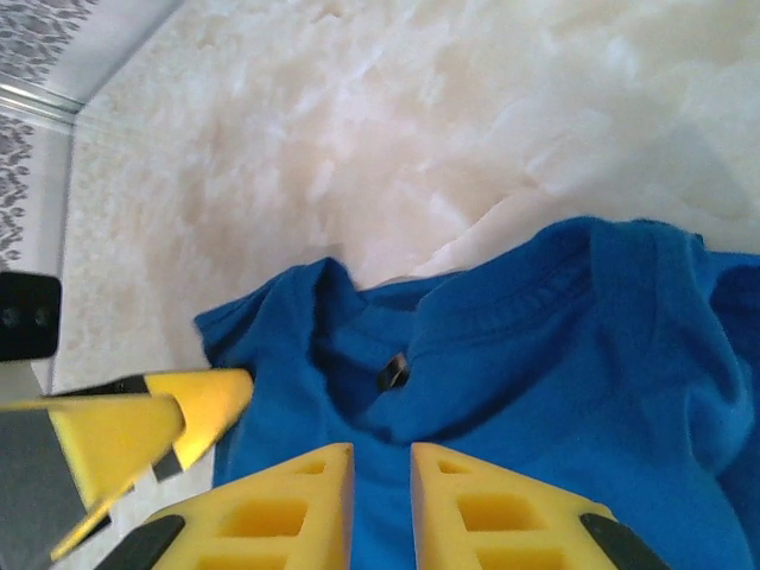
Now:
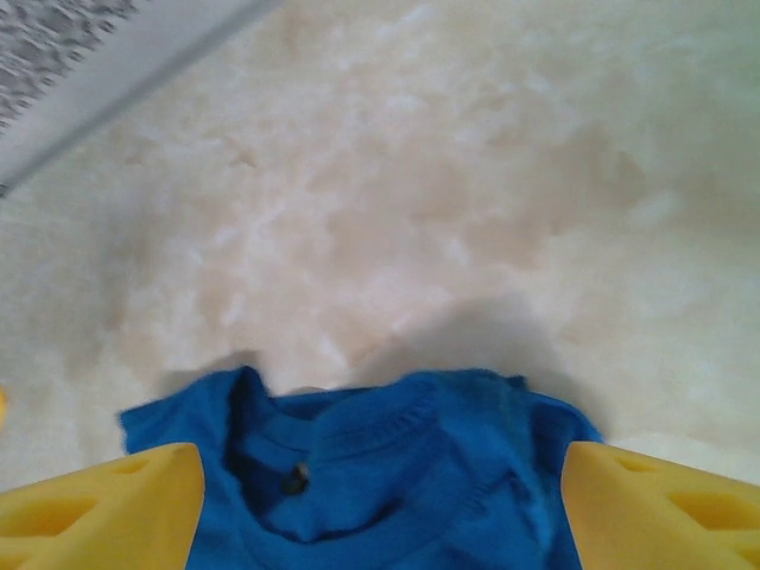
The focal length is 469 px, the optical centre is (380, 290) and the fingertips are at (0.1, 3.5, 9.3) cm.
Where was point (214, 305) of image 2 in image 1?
[299, 180]
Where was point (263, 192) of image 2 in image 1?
[353, 43]
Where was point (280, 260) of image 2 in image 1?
[377, 116]
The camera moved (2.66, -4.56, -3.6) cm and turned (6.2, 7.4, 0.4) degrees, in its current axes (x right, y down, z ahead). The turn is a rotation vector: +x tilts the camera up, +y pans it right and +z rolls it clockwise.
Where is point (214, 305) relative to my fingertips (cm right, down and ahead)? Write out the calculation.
Same point in image 1: (299, 180)
Lens distortion: small
Corrected for the turn = (299, 180) rotated by (-6.2, -7.4, -0.4) degrees = (236, 231)
Shift in y = 231 - 305 = -74 px
Pixels from centre = 231 - 290 = -59 px
Depth = (focal length × move down - pixels from centre × move ahead) / shift = (469 × (-4.56) - (-59) × (-3.6)) / (-74) = (-2138.64 - 212.4) / (-74) = -2351.04 / (-74) = 31.8 cm
Right of the camera = (x - centre x) × depth / focal length = (214 - 380) × 31.8 / 469 = -11.3 cm
Down from the camera = (y - centre y) × depth / focal length = (305 - 290) × 31.8 / 469 = 1.0 cm
From the fingertips = (right, down, depth) - fingertips = (-11.3, 1.0, 31.8) - (0.1, 3.5, 9.3) = (-11.4, -2.5, 22.5) cm
Between the fingers? no
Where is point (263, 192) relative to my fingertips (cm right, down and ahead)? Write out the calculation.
Same point in image 1: (353, 43)
Lens distortion: small
Corrected for the turn = (353, 43) rotated by (-6.2, -7.4, -0.4) degrees = (293, 102)
Shift in y = 102 - 192 = -90 px
Pixels from centre = 102 - 290 = -188 px
Depth = (focal length × move down - pixels from centre × move ahead) / shift = (469 × (-4.56) - (-188) × (-3.6)) / (-90) = (-2138.64 - 676.8) / (-90) = -2815.44 / (-90) = 31.3 cm
Right of the camera = (x - centre x) × depth / focal length = (263 - 380) × 31.3 / 469 = -7.8 cm
Down from the camera = (y - centre y) × depth / focal length = (192 - 290) × 31.3 / 469 = -6.5 cm
From the fingertips = (right, down, depth) - fingertips = (-7.8, -6.5, 31.3) - (0.1, 3.5, 9.3) = (-7.9, -10.0, 22.0) cm
Between the fingers? no
